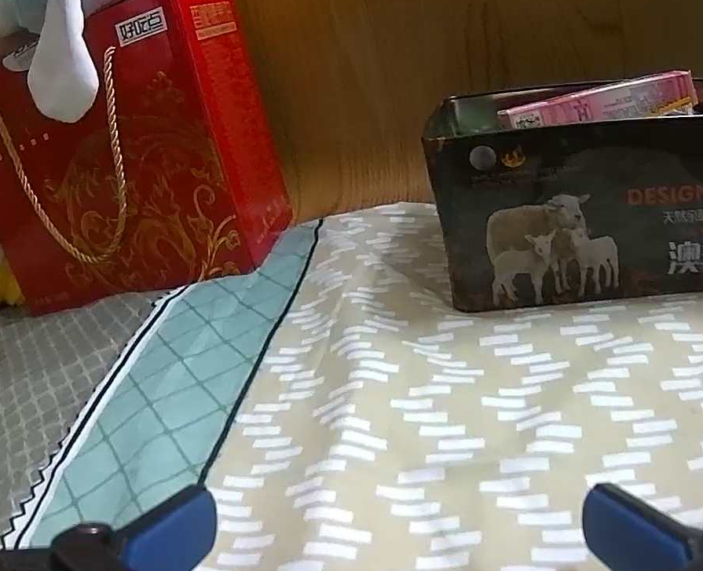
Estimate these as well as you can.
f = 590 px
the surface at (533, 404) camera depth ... 197 millimetres
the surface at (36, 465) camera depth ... 239 millimetres
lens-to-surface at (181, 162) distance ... 363 millimetres
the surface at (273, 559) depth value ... 163 millimetres
